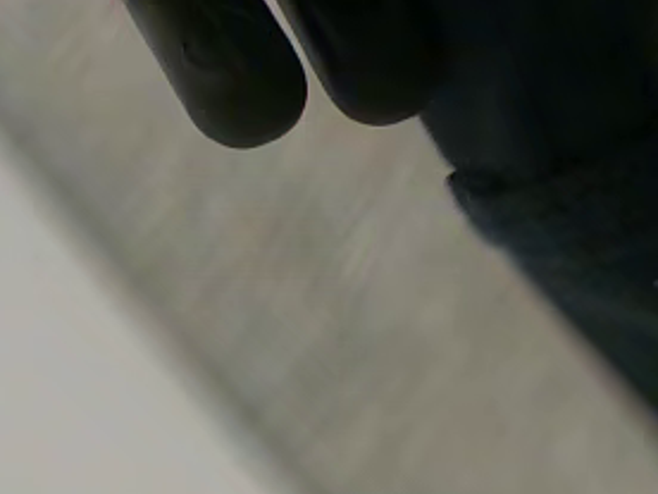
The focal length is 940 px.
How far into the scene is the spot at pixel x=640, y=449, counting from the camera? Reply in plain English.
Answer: The spot at pixel x=640, y=449 lies at roughly 54.6 cm from the camera.
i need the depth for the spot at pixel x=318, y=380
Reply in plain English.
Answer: The spot at pixel x=318, y=380 lies at roughly 58.8 cm from the camera.
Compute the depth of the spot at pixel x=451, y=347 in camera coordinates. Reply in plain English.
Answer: The range from the camera to the spot at pixel x=451, y=347 is 56.7 cm.
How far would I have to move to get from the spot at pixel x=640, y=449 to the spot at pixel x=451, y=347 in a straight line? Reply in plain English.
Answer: Taking depth into account, the spot at pixel x=640, y=449 and the spot at pixel x=451, y=347 are 12.6 cm apart.
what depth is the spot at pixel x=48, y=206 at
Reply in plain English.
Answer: Seen from the camera, the spot at pixel x=48, y=206 lies at a depth of 61.6 cm.
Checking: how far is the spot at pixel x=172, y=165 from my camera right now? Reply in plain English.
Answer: The spot at pixel x=172, y=165 is at a depth of 59.9 cm.
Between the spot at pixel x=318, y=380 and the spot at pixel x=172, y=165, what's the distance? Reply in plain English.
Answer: A straight line from the spot at pixel x=318, y=380 to the spot at pixel x=172, y=165 would be 15.9 cm long.
